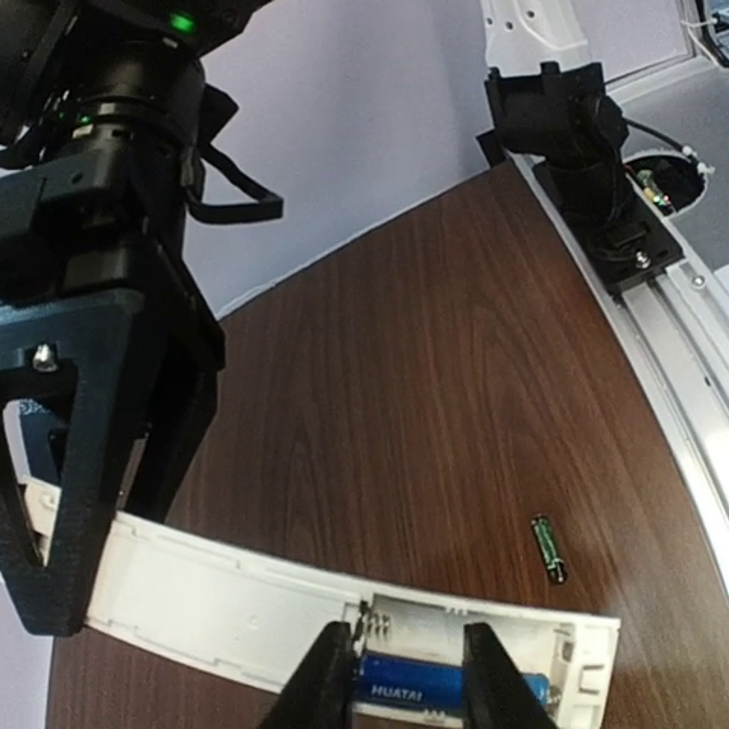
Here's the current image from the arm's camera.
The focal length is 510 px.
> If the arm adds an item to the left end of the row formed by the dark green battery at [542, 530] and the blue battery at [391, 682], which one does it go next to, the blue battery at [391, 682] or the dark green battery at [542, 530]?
the blue battery
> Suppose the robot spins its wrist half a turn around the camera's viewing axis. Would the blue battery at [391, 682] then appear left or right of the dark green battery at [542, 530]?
right
